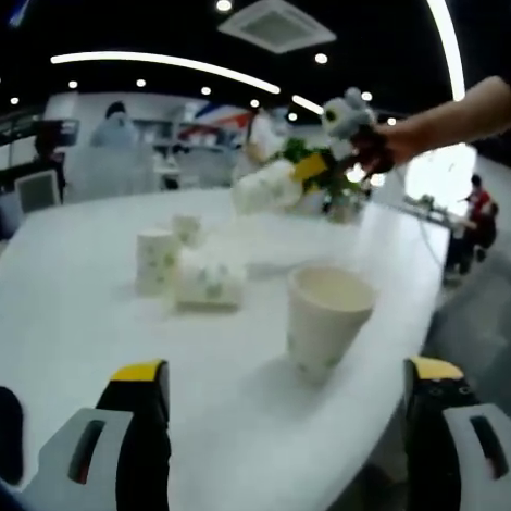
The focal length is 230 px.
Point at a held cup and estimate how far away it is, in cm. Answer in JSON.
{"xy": [265, 187], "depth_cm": 30.0}
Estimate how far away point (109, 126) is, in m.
1.469
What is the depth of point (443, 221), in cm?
247.3
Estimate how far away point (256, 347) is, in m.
0.233
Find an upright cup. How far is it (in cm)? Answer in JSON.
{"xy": [328, 318], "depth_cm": 15.9}
